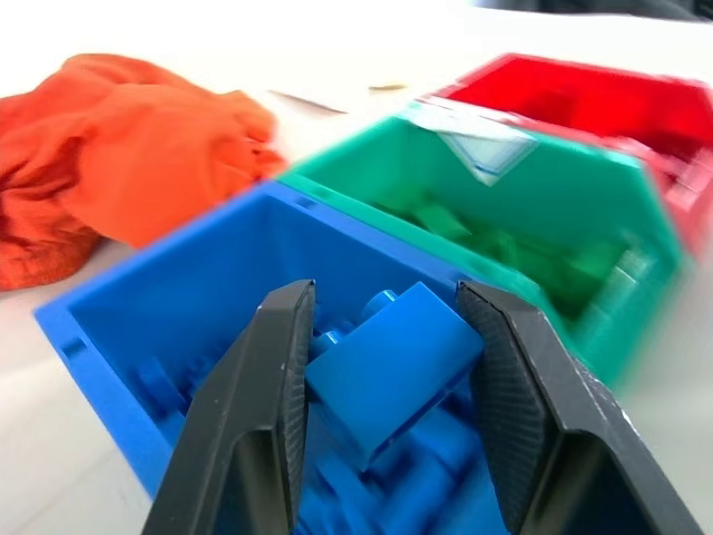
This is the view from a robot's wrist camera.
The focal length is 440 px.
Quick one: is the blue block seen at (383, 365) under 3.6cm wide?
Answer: Yes.
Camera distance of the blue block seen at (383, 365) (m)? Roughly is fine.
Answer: Roughly 0.08m.
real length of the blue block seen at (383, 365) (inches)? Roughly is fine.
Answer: My estimate is 1in.
